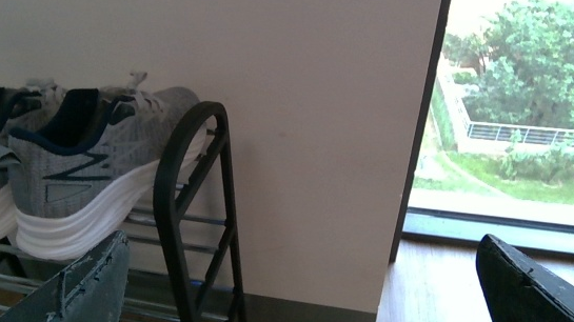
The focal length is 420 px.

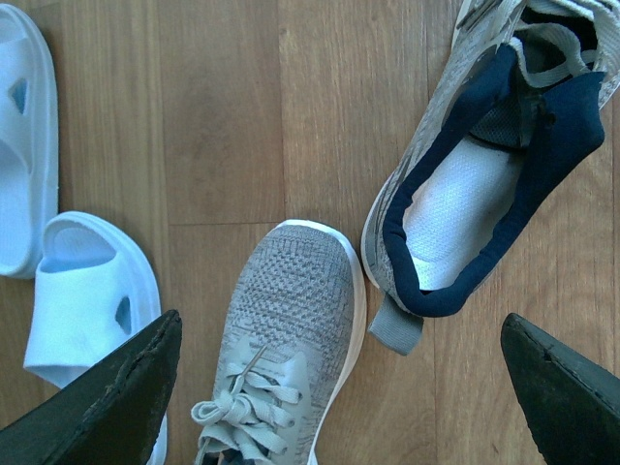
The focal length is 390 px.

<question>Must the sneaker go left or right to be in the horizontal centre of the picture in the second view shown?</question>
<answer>left</answer>
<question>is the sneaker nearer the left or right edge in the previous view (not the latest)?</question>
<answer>left</answer>
